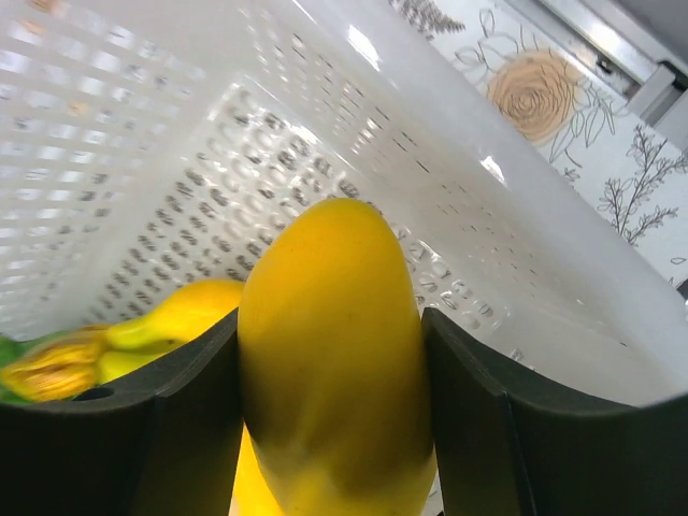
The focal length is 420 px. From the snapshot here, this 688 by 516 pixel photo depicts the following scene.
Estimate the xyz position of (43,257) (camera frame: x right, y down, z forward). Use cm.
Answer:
(-14.0, -0.2, 19.5)

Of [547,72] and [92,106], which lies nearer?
[92,106]

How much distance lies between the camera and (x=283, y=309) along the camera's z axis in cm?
10.6

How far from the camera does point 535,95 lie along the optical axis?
0.195 m

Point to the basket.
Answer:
(483, 215)

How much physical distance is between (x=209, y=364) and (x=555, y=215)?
9.3 centimetres

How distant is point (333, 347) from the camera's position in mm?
103

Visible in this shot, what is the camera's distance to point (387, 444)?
0.106 m

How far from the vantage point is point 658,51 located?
20.6 centimetres

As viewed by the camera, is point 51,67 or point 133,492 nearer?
point 133,492

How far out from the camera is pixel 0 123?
132 millimetres

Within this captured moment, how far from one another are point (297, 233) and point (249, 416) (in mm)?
51

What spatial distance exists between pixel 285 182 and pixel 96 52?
0.322 feet

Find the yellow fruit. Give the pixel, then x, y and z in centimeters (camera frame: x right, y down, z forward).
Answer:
(328, 290), at (-0.4, 0.7, 10.5)

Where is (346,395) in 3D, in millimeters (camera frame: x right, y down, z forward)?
(1, 32, 103)

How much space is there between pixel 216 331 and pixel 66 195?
0.375 ft

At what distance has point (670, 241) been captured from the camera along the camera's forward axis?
0.208 meters

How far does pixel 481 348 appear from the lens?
10.2 centimetres

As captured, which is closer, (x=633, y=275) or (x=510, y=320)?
(x=633, y=275)
